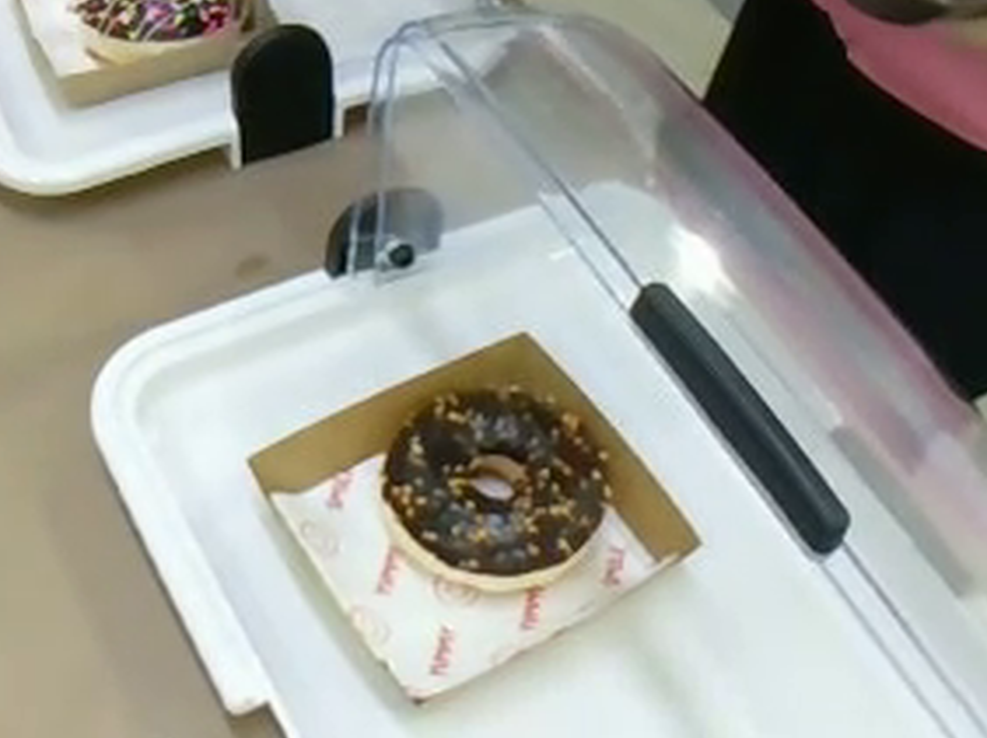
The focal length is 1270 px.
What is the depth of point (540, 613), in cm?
50.5
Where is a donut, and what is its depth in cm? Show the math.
Position in the image: (491, 480)
Edges: (383, 489), (607, 489)
Size in pixels = 607 − 383 = 224 px
Physical size ≈ 9.2 cm
Depth = focal length × physical size ÷ size in pixels = 1270 × 9.2 ÷ 224 = 52.2 cm
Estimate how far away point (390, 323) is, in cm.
58.1
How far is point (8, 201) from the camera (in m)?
0.611
